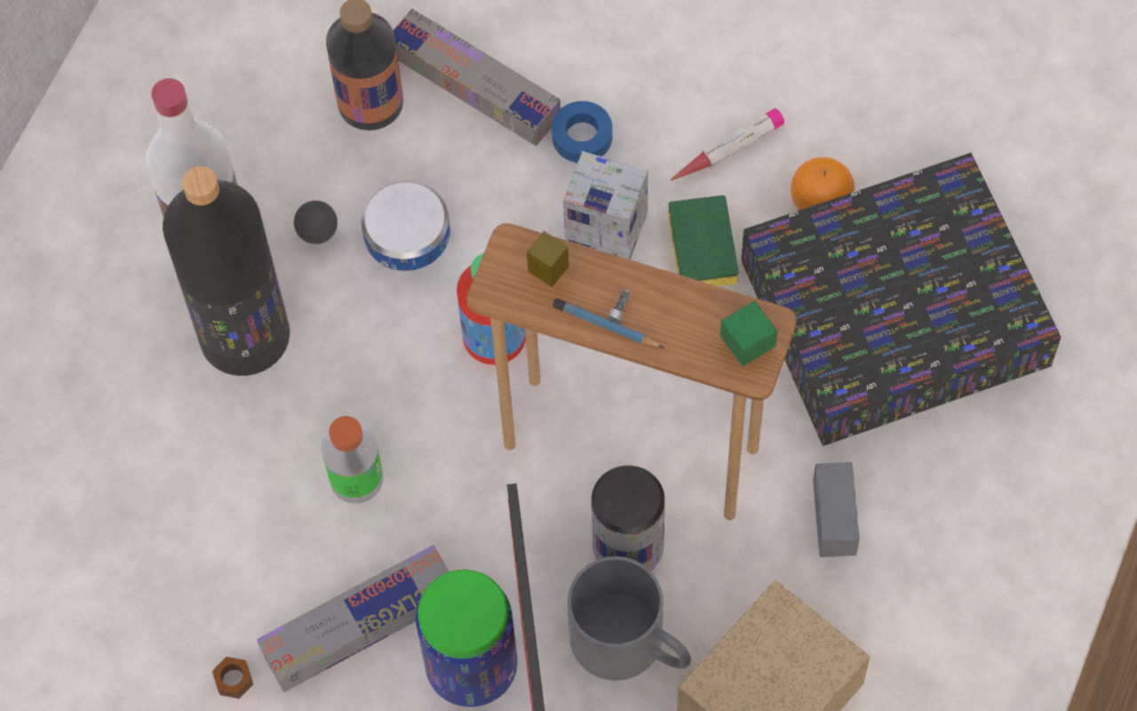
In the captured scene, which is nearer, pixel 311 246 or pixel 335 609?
pixel 335 609

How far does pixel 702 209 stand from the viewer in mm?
2727

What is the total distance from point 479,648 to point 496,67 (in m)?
0.65

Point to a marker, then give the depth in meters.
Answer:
(734, 142), 2.764 meters

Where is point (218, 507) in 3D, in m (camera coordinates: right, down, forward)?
(-0.328, 0.143, 2.632)

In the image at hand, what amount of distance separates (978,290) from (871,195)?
140 millimetres

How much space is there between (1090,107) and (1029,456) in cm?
38.4

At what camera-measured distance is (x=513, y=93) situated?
277.2 centimetres

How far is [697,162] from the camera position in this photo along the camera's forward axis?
275.8 centimetres

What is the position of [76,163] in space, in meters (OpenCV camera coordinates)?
(-0.489, -0.191, 2.790)

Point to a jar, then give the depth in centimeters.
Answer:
(467, 638), 241.9 centimeters

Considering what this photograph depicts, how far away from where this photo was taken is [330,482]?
2.61 m

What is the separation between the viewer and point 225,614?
2.59 meters

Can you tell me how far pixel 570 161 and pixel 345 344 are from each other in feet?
0.96

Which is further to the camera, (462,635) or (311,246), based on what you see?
(311,246)

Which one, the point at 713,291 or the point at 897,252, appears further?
the point at 897,252

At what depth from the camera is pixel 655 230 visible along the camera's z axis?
9.007 feet

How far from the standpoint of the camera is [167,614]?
101.93 inches

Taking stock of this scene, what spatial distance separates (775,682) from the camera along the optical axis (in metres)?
2.47
